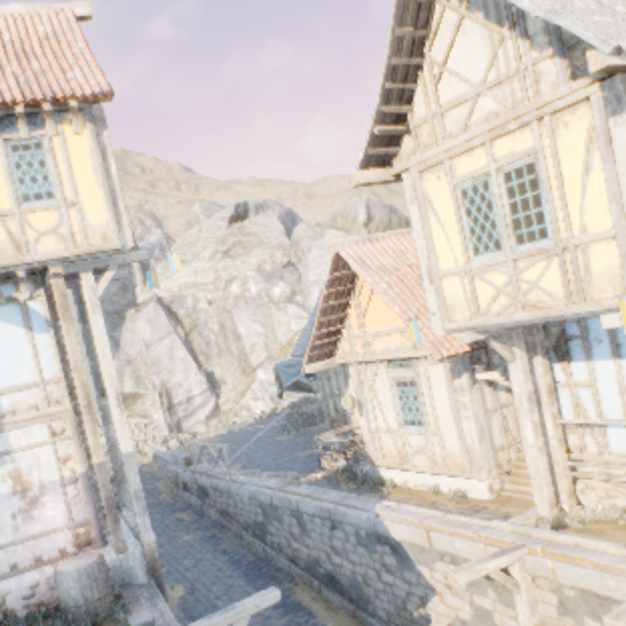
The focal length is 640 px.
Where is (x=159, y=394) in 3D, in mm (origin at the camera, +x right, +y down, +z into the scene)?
(-11812, 6322, 47773)

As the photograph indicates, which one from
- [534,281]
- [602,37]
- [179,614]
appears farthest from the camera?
[179,614]

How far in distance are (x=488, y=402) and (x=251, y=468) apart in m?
10.0

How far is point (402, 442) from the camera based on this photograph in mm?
16316

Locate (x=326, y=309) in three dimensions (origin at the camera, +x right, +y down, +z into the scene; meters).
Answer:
(0.27, -0.01, 16.39)

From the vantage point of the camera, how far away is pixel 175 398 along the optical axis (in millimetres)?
47820

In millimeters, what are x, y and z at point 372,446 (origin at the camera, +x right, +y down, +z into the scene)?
(1544, 3671, 17339)

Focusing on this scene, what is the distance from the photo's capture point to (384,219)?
1953 inches

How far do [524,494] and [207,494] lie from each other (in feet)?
39.7

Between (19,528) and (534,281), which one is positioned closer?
(534,281)

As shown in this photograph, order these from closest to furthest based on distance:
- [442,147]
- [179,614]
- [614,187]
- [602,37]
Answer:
[602,37], [614,187], [442,147], [179,614]

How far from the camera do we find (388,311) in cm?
1570

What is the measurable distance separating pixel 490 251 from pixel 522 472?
605 cm

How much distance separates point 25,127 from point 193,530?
14338 millimetres

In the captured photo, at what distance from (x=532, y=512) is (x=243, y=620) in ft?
19.0

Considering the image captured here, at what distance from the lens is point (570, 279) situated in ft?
32.1

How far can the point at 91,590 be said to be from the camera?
11427 millimetres

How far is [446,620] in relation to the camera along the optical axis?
13180mm

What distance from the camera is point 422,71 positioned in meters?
11.3

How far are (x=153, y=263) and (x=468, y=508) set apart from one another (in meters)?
43.7

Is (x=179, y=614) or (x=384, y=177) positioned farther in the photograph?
(x=179, y=614)

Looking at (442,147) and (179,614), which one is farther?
(179,614)

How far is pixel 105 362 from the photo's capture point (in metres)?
13.1
